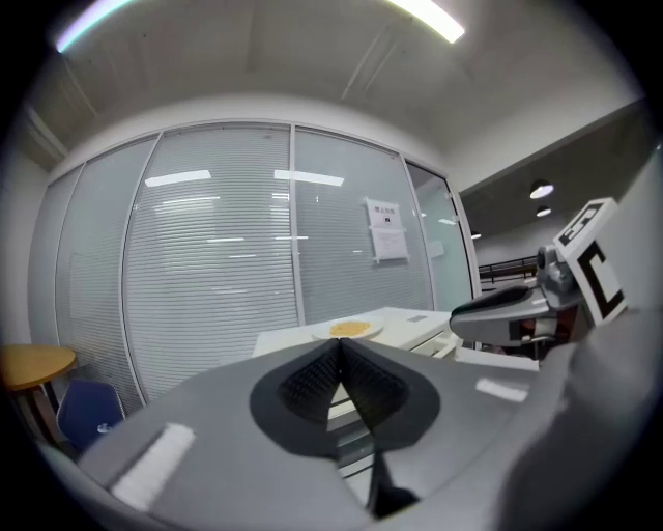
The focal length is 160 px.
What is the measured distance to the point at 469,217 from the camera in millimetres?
3625

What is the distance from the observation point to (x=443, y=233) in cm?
143.3

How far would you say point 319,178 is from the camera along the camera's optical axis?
96.4 centimetres

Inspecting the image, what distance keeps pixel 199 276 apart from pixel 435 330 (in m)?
0.949

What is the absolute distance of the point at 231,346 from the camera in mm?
645

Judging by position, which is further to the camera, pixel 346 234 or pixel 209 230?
pixel 346 234

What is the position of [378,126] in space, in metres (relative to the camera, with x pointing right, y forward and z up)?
(0.499, 1.298, 1.468)

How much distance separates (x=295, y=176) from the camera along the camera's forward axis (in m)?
0.909

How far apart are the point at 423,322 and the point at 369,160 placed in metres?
1.327

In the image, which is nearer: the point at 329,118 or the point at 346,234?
the point at 346,234

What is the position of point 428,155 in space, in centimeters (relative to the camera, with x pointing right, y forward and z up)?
(121.2, 153.3, 136.8)

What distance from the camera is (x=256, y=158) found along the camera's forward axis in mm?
839

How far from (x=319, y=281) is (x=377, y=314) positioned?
484 millimetres

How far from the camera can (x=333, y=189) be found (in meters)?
0.985

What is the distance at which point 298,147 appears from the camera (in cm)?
95.3

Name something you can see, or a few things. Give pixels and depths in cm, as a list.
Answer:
- plate (350, 330): 28.9 cm

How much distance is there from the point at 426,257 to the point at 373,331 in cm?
116.8
